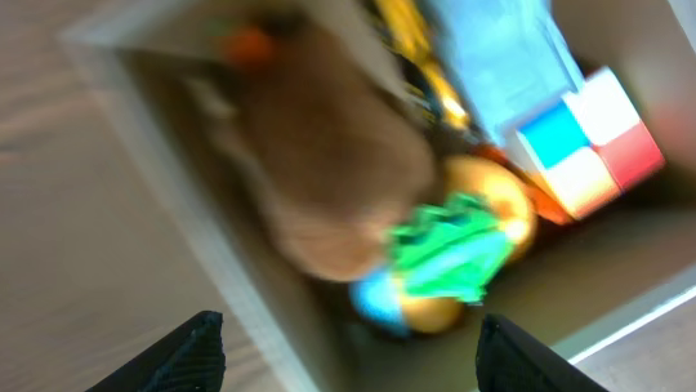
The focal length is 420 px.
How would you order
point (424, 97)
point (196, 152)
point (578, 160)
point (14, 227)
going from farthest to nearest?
point (14, 227) → point (424, 97) → point (578, 160) → point (196, 152)

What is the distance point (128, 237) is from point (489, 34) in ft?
0.74

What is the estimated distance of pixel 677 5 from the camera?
14.5 cm

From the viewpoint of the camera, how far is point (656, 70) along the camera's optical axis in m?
0.17

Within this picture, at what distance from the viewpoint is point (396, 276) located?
0.17 meters

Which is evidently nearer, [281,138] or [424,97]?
[281,138]

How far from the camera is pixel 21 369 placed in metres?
0.26

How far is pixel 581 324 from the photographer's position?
6.26 inches

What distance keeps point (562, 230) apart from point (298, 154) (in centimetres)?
16.1

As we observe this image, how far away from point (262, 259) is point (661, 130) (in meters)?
0.18

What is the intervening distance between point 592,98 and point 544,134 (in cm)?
2.7

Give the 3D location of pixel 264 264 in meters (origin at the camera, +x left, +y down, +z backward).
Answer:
(0.034, 0.028, -0.172)

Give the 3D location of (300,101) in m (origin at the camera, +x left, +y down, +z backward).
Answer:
(0.020, -0.040, -0.177)

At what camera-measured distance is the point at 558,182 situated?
0.19 meters

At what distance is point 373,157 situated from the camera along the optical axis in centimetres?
17.5

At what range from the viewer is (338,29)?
237mm

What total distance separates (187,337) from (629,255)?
18.3 centimetres

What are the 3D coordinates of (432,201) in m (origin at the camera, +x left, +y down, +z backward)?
(-0.038, 0.003, -0.192)

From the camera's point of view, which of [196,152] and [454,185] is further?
[454,185]

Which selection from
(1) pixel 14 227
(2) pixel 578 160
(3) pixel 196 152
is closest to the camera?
(3) pixel 196 152

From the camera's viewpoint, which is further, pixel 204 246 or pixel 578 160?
pixel 204 246

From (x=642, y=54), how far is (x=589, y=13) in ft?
0.10

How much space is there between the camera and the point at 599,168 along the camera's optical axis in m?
0.19
